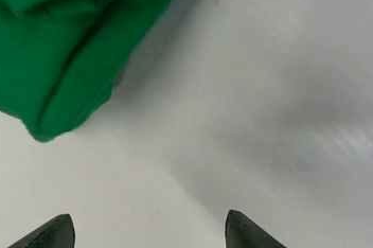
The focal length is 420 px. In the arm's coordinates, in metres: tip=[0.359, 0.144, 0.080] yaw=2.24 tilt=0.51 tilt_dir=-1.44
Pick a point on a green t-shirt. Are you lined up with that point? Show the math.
Green t-shirt: at (36, 4)
Going straight down, the gripper lands at: (205, 143)
Gap right in the image ≈ -0.039 m
Gap up in the image ≈ 0.069 m
Image right, in the arm's axes = (cos(yaw), sin(yaw)) = (cos(2.24), sin(2.24)) = (-0.620, 0.784)
Image up, in the arm's axes = (-sin(yaw), cos(yaw)) = (-0.784, -0.620)
Move = gap right × image right + gap up × image up = -0.039 × (-0.620, 0.784) + 0.069 × (-0.784, -0.620) = (-0.030, -0.073) m
Target = tip + move = (0.359, 0.144) + (-0.030, -0.073) = (0.329, 0.071) m
Distance to move = √((-0.030)² + (-0.073)²) = 0.079 m
Lined up (within 0.02 m)? 0.079 ≥ 0.02, so no
